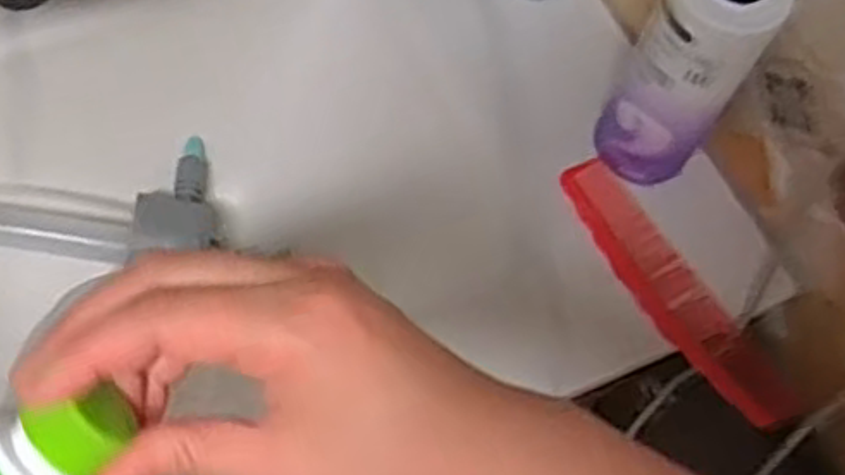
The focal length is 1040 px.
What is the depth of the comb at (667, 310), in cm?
68.0
